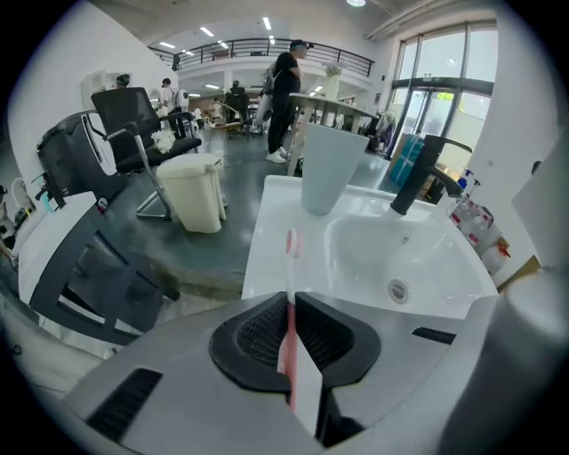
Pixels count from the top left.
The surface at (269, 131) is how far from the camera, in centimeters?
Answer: 146.8cm
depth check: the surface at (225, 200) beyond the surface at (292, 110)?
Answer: no
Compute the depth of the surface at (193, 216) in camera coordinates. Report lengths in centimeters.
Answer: 62.7cm
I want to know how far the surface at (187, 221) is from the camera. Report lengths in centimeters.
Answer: 64.8cm
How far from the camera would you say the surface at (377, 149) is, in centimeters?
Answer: 345.0cm
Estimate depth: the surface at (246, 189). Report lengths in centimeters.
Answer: 110.5cm
